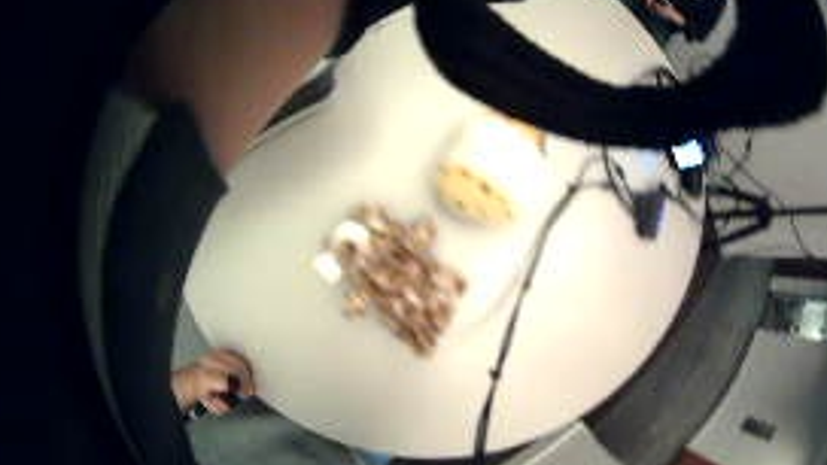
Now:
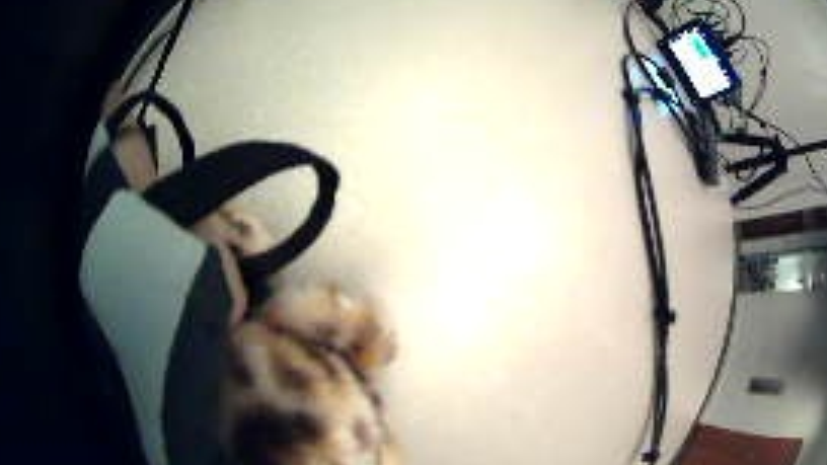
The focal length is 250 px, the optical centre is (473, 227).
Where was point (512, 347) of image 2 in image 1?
[490, 304]
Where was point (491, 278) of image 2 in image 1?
[486, 280]
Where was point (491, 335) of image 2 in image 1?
[483, 298]
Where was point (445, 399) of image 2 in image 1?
[465, 317]
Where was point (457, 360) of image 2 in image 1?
[471, 304]
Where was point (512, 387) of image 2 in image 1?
[488, 318]
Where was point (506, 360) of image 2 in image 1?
[487, 308]
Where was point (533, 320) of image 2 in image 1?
[499, 297]
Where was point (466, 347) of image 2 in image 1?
[475, 301]
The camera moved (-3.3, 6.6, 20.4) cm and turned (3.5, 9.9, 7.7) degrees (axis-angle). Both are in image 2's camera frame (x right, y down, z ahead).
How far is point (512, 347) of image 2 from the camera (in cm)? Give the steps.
In image 1: (490, 304)
Lens distortion: too large to triangulate
Estimated depth ≈ 9.6 cm
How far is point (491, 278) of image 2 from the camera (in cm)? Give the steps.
In image 1: (486, 280)
Lens distortion: small
Corrected for the turn = (486, 280) rotated by (-3.5, -9.9, -7.7) degrees = (451, 297)
Shift in x = 451 − 491 = -40 px
Pixels from centre = 451 − 473 = -22 px
Depth = (focal length × move right − pixels from centre × move ahead) ÷ shift = (250 × (-3.3) − (-22) × 20.4) ÷ (-40) = (-825 − (-448.8)) ÷ (-40) = -376.2 ÷ (-40) = 9.4 cm
